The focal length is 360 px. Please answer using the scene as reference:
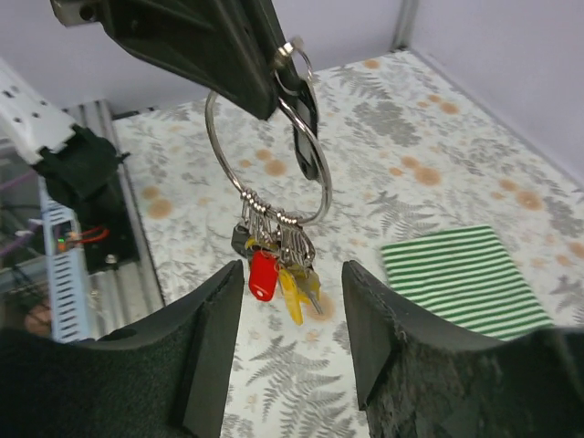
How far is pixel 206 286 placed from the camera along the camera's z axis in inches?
4.40

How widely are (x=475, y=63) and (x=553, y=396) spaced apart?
89.0 cm

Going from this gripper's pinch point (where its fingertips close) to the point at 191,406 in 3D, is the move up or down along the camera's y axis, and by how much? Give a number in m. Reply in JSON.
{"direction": "down", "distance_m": 0.021}

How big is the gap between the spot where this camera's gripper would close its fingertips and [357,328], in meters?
0.042

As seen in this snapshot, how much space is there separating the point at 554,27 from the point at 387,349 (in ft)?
2.507

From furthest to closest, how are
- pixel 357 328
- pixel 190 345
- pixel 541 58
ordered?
pixel 541 58 > pixel 357 328 > pixel 190 345

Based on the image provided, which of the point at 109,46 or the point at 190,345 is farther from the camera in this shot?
the point at 109,46

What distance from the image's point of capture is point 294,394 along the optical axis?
40.7cm

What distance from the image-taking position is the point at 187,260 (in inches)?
19.90

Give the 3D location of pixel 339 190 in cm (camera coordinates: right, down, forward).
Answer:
(7.4, -5.5, 59.5)

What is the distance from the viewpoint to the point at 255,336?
1.461 ft

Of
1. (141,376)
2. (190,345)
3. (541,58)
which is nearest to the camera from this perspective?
(141,376)

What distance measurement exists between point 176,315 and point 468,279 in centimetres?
49.0

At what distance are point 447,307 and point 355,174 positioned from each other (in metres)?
0.266

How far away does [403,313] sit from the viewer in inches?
3.51

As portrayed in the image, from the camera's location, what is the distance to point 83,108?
702 mm

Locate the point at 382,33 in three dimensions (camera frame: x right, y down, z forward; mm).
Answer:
(221, -480, 896)

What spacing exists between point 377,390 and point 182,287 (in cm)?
43.0

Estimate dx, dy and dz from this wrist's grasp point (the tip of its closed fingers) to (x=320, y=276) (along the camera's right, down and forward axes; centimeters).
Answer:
(3.6, 5.6, 34.8)

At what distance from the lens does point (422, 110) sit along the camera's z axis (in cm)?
73.4

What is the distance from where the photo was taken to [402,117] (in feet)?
2.358

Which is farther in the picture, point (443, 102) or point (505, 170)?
point (443, 102)

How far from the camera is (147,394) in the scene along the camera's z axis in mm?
57

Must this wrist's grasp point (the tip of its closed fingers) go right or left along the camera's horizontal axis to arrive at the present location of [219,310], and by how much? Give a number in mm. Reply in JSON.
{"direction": "left", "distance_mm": 21}

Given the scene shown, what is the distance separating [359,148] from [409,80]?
0.884 feet

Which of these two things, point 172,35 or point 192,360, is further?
point 172,35

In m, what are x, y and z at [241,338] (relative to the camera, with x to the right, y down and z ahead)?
(-0.067, 0.143, 0.443)
